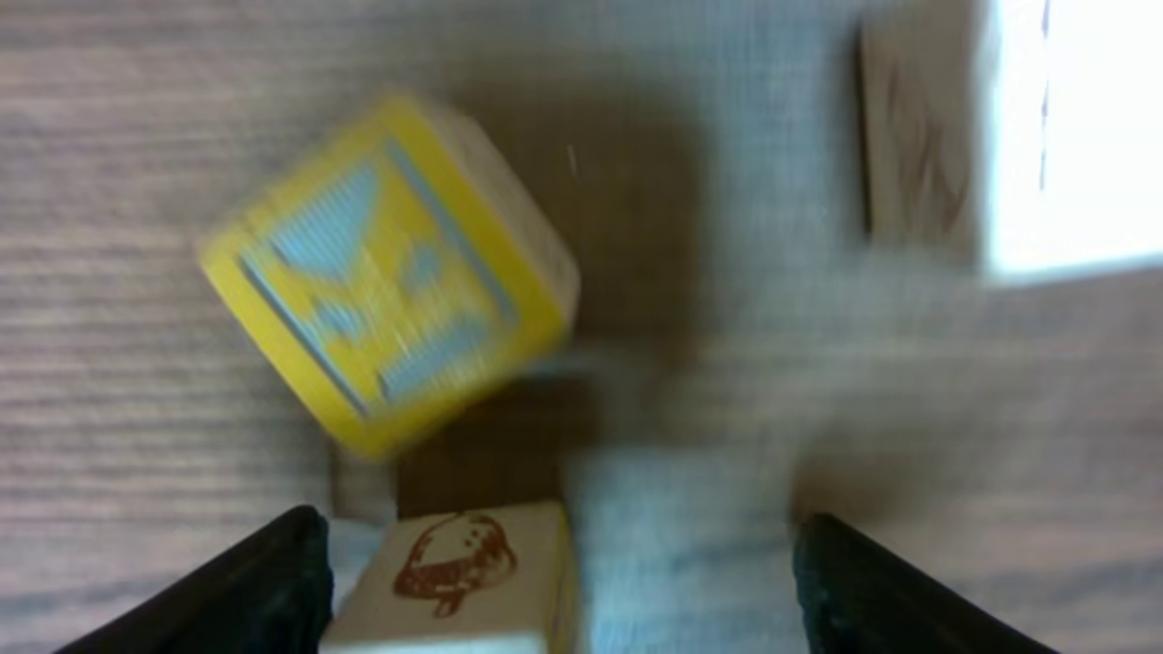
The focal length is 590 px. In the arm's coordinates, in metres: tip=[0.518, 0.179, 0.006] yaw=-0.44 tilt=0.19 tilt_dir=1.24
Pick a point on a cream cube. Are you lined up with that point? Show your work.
Cream cube: at (466, 582)
Where the gripper would land: (574, 541)
Offset right in the picture ≈ -0.014 m
Offset up in the picture ≈ 0.002 m
Picture right, in the arm's axes = (cos(yaw), sin(yaw)) = (cos(-0.44), sin(-0.44)) = (0.905, -0.426)
Picture up, in the arm's axes = (-sin(yaw), cos(yaw)) = (0.426, 0.905)
Move = offset right * picture right + offset up * picture up = -0.014 * (0.905, -0.426) + 0.002 * (0.426, 0.905) = (-0.012, 0.008) m
Target = tip + move = (0.518, 0.179) + (-0.012, 0.008) = (0.506, 0.187) m
Length of the move = sqrt((-0.012)^2 + 0.008^2) = 0.014 m
Lined up (within 0.02 m)? 0.014 < 0.02, so yes
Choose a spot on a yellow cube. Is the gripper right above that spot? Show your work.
Yellow cube: at (393, 271)
Where the gripper would land: (574, 541)
Offset right in the picture ≈ -0.019 m
Offset up in the picture ≈ 0.047 m
Picture right, in the arm's axes = (cos(yaw), sin(yaw)) = (cos(-0.44), sin(-0.44)) = (0.905, -0.426)
Picture up, in the arm's axes = (-sin(yaw), cos(yaw)) = (0.426, 0.905)
Move = offset right * picture right + offset up * picture up = -0.019 * (0.905, -0.426) + 0.047 * (0.426, 0.905) = (0.003, 0.051) m
Target = tip + move = (0.518, 0.179) + (0.003, 0.051) = (0.521, 0.230) m
Length of the move = sqrt(0.003^2 + 0.051^2) = 0.051 m
Lined up (within 0.02 m)? 0.051 >= 0.02, so no
